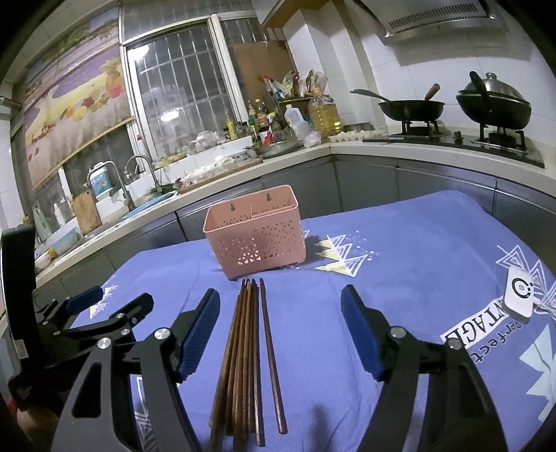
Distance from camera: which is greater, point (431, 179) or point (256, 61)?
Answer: Point (256, 61).
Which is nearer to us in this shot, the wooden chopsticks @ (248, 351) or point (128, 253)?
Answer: The wooden chopsticks @ (248, 351).
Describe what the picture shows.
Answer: In a kitchen, a pink perforated basket and several thin sticks lie on a blue patterned cloth in front of black gripper jaws, with a counter, a stove and windows behind.
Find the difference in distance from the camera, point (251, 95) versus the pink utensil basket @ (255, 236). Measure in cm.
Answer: 88.6 cm.
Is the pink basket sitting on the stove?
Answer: No, it is on the blue cloth.
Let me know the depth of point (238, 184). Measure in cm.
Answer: 83.5 cm.
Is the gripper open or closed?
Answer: It is open.
